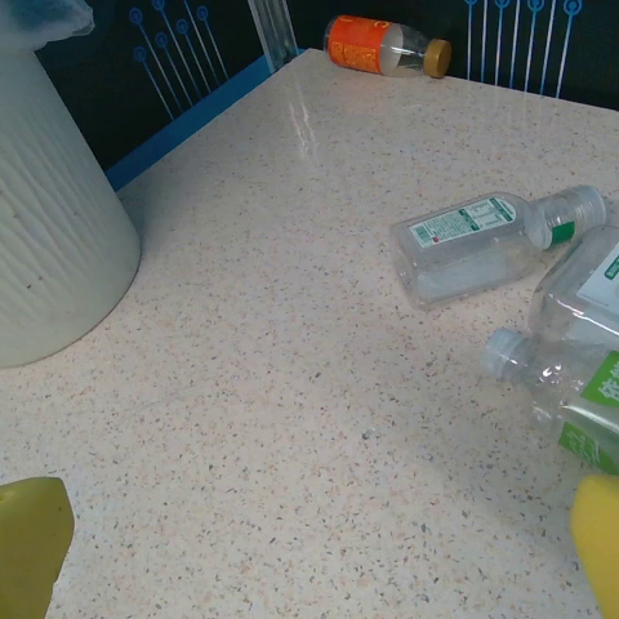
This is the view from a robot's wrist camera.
Going from the top of the image toward the bottom, which do you get to later: the white cap seen at (x=506, y=341) or the lime label seen at (x=574, y=439)?
the lime label
In the camera view, which side of the white label seen at (x=488, y=213), right or left, faces away from the gripper?
right
If the image is covered over from the top downward, is the white cap seen at (x=506, y=341) hidden before the white label seen at (x=488, y=213)?
no
I want a half-size crop that includes the white label seen at (x=488, y=213). Which half do I discard, left or right?
left
